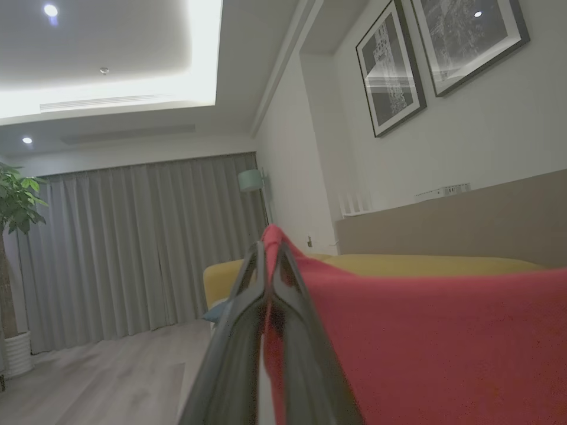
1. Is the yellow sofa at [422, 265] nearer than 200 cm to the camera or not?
Yes.
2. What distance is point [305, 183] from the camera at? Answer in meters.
About 2.458 m from the camera.
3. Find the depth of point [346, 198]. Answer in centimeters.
Somewhere near 208.7 cm.
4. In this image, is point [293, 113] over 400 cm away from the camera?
No.
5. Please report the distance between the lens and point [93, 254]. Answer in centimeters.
I'd say 330.0 cm.
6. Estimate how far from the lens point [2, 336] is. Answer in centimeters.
Roughly 211.9 cm.
